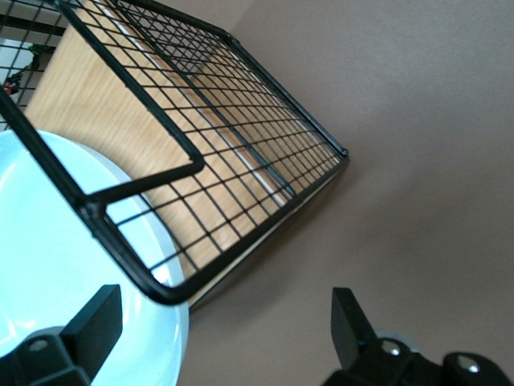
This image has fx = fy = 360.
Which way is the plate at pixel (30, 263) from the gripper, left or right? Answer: left
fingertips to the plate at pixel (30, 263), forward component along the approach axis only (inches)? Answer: approximately 2.5 in
